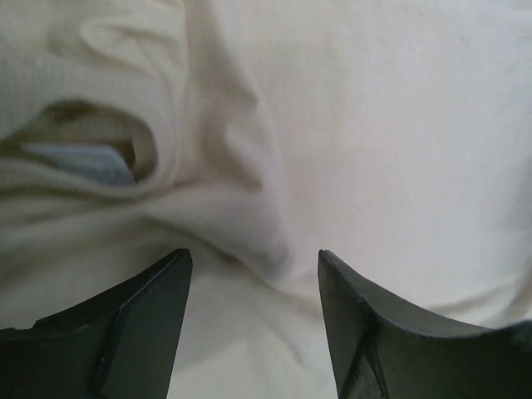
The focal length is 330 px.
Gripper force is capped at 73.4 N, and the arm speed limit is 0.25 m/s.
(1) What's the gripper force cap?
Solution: 73.4 N
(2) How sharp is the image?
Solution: Soft and somewhat blurry
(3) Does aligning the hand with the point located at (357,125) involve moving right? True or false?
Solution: True
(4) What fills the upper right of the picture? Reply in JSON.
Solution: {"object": "cream or beige fabric"}
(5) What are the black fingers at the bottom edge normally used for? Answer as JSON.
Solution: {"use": "gripping and picking up objects"}
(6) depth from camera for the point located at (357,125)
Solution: 18.4 centimeters
